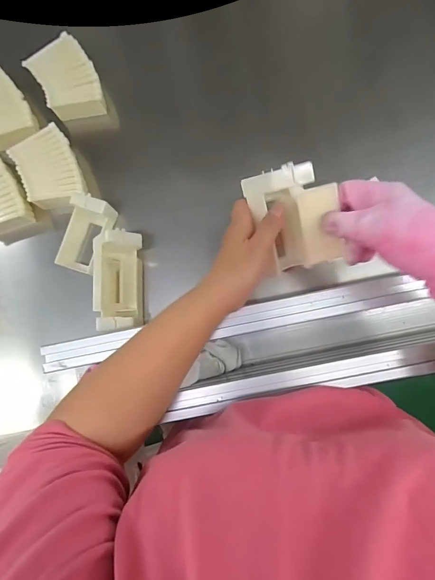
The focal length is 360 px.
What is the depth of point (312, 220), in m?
0.325
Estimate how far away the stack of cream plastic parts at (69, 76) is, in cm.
53.1
